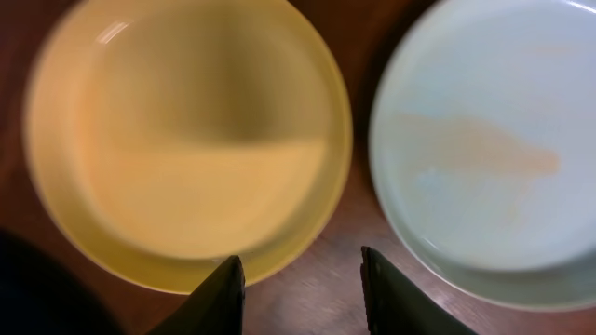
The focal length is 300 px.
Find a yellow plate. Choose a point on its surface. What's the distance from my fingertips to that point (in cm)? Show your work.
Where the fingertips would meet: pixel (294, 277), depth ≈ 9.5 cm
Yellow plate: pixel (186, 140), depth ≈ 18.8 cm
Ahead = object depth − fingertip depth = 18.8 − 9.5 = 9.3 cm
Right of the fingertips ≈ -6.7 cm
Down from the fingertips ≈ -5.1 cm
Total distance = √(ahead² + right² + down²) = √(9.3² + (-6.7)² + (-5.1)²) = 12.5 cm
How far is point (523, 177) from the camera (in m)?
0.18
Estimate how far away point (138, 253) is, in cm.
19.3
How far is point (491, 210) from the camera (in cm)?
18.4
